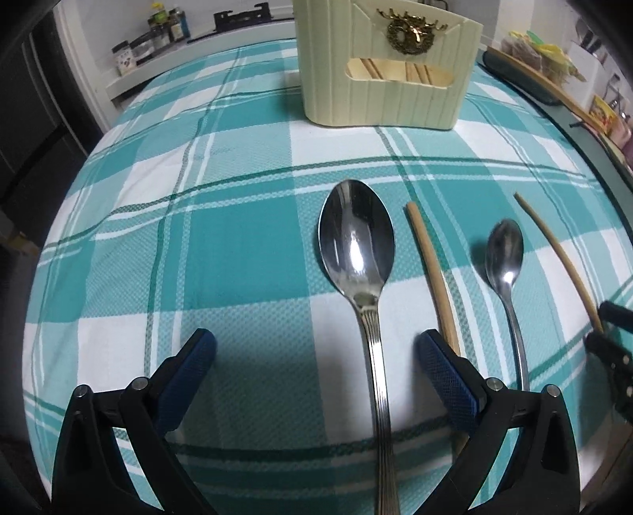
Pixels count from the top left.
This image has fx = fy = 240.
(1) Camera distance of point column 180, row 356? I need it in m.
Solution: 0.083 m
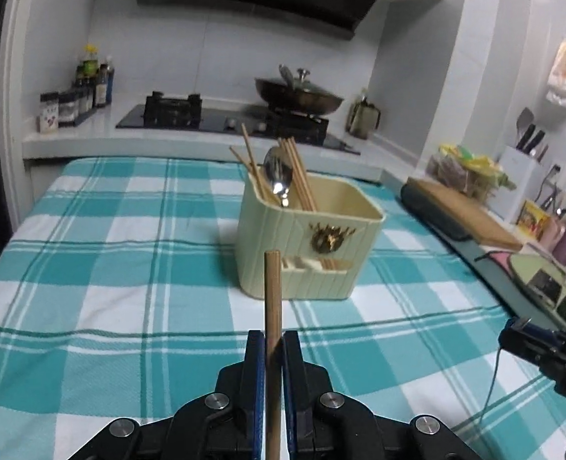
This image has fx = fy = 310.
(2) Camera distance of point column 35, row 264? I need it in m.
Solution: 0.312 m
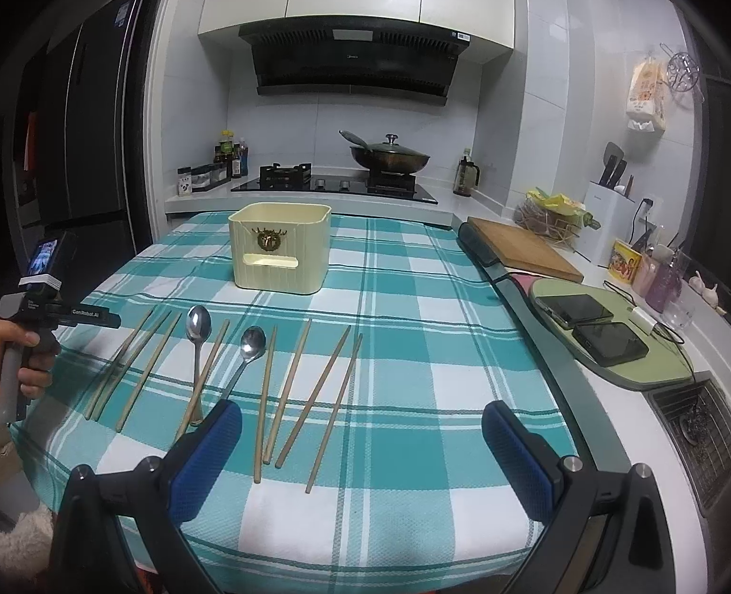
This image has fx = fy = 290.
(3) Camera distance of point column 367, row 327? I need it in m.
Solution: 0.424 m
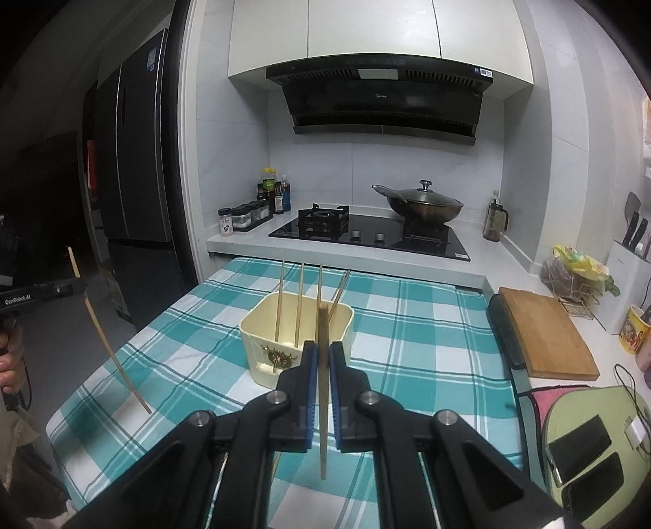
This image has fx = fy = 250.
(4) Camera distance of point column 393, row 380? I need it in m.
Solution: 0.416 m
